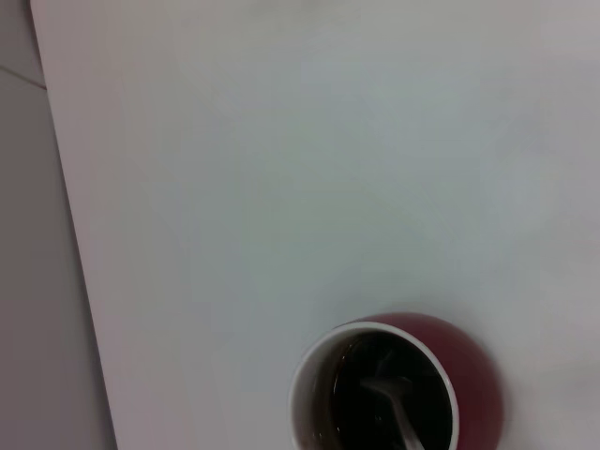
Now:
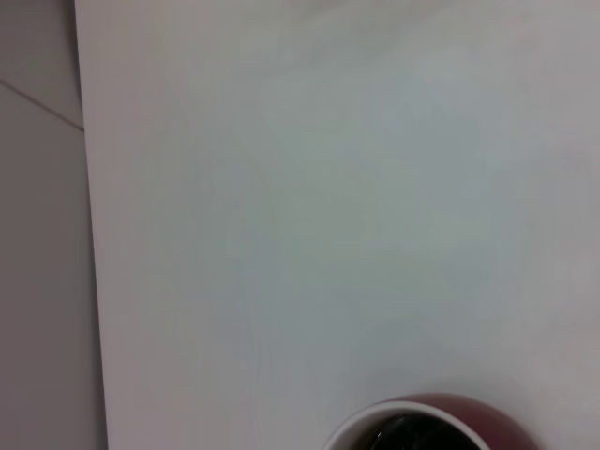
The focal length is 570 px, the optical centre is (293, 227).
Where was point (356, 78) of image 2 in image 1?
[308, 24]
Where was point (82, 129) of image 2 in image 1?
[43, 89]
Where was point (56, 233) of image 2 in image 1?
[33, 195]
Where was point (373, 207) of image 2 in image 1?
[331, 149]
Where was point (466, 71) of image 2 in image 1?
[409, 13]
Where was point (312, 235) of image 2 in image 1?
[277, 179]
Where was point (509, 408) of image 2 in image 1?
[457, 318]
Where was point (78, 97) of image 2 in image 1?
[35, 56]
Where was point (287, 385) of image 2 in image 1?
[265, 317]
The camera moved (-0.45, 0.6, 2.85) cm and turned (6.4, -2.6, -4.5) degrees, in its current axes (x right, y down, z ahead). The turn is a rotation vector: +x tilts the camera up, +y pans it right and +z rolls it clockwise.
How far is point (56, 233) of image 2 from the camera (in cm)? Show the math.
Match in image 1: (33, 195)
Lens distortion: small
With the camera's turn undone = (33, 195) rotated by (-6.4, 2.6, 4.5) degrees = (65, 240)
Shift in x = 65 - 56 = 9 px, too small to triangulate
Depth ~ 45.9 cm
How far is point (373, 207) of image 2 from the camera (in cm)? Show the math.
Match in image 1: (331, 149)
Lens distortion: small
With the camera's turn undone = (331, 149) rotated by (-6.4, 2.6, 4.5) degrees = (360, 217)
Shift in x = 360 - 373 = -13 px
Pixels from centre = 360 - 293 = 67 px
Depth = (focal length * move right - pixels from centre * move ahead) / shift = (570 * (-0.45) - 67 * 2.85) / (-13) = (-256.5 - 190.95) / (-13) = -447.45 / (-13) = 34.4 cm
